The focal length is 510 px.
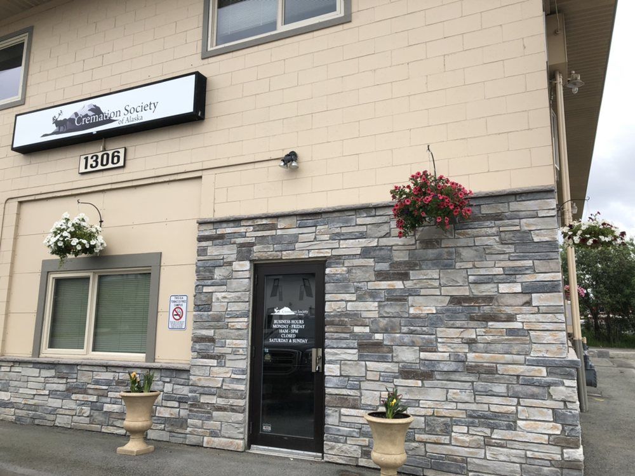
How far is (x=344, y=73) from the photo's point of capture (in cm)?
648

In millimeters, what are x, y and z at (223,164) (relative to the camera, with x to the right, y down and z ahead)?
(-1308, -1024, 7070)

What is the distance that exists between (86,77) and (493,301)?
24.3 ft

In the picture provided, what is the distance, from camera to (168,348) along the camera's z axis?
706cm

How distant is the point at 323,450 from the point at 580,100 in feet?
26.4

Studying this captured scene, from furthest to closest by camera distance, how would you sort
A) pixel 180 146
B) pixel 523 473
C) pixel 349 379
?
pixel 180 146, pixel 349 379, pixel 523 473

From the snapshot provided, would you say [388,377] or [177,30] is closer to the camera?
[388,377]

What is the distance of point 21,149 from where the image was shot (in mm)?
8703

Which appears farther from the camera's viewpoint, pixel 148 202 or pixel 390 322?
pixel 148 202

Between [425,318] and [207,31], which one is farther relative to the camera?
[207,31]

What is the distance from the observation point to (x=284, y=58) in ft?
22.7

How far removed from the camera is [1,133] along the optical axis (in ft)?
30.5

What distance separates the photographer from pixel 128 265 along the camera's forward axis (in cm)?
759

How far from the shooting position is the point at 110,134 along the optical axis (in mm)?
7965

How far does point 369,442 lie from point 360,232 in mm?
2358

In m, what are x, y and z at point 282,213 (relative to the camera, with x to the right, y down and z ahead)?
(-0.45, -0.31, 6.51)

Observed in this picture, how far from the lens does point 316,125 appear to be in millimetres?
6543

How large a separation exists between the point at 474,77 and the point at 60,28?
7.41 meters

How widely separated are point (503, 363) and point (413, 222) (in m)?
1.70

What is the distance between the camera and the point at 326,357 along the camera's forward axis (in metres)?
5.92

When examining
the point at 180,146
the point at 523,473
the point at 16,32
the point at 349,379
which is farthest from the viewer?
the point at 16,32

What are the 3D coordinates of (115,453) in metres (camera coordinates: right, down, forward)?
(-2.46, 2.63, 6.17)

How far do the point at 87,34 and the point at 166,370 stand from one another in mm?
5928
